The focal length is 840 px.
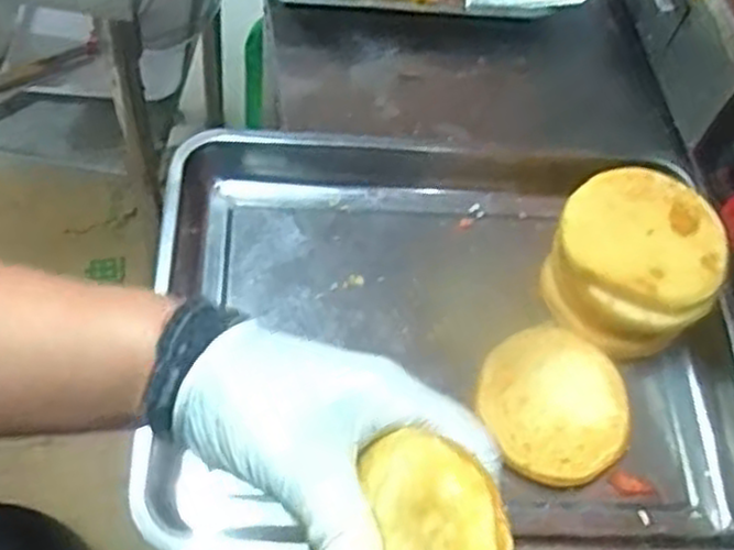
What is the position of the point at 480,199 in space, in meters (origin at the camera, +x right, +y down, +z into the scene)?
(0.098, -0.065, 0.730)

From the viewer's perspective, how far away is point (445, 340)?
0.674 metres

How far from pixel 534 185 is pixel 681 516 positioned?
11.63 inches

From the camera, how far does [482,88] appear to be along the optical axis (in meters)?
0.828

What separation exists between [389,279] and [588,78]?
31.1 cm

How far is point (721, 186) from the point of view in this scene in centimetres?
70.8

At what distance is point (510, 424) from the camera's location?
598 millimetres

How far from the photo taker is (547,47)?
823 mm

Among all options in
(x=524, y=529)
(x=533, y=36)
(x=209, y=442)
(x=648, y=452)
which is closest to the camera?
(x=209, y=442)

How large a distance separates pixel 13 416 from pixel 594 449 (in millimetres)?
418

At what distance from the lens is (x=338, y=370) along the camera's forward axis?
31.6 centimetres

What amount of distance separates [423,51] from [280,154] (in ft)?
0.686

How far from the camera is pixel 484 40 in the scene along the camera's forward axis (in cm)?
82.0

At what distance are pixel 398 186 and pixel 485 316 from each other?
13.5 centimetres

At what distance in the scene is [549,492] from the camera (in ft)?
1.946

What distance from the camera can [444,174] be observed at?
730mm

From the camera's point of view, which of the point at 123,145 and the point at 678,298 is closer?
the point at 678,298

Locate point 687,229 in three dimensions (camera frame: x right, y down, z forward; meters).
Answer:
(0.240, -0.034, 0.640)

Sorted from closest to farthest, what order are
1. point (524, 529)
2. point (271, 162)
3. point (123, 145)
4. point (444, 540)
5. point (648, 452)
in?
point (444, 540), point (524, 529), point (648, 452), point (271, 162), point (123, 145)

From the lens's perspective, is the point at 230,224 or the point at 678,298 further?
the point at 230,224

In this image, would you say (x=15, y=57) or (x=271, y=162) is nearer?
(x=271, y=162)

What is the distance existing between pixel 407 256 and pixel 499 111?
222 millimetres

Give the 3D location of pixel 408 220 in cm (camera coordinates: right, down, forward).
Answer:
(3.6, -4.6, 71.6)
